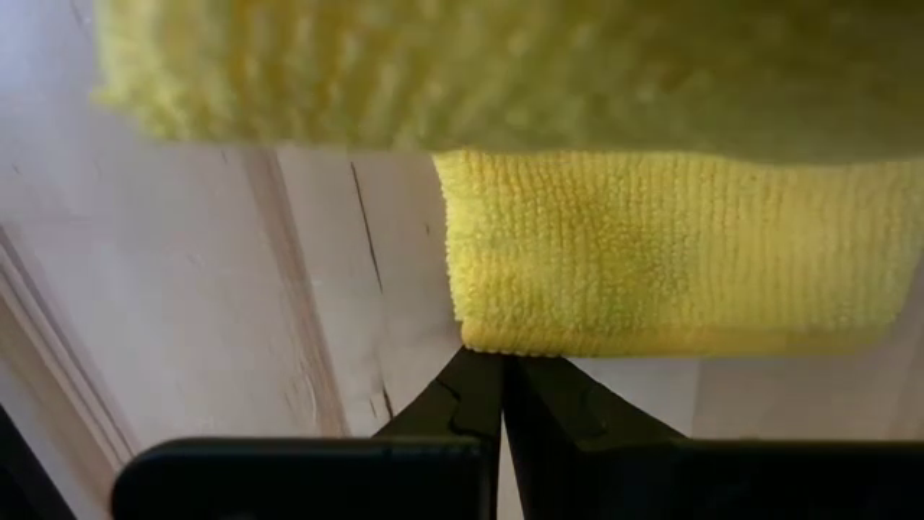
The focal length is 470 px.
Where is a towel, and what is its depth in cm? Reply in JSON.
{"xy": [630, 253], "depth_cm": 8.1}
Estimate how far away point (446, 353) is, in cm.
9.8
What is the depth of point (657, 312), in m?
0.085
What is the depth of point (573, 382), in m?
0.074
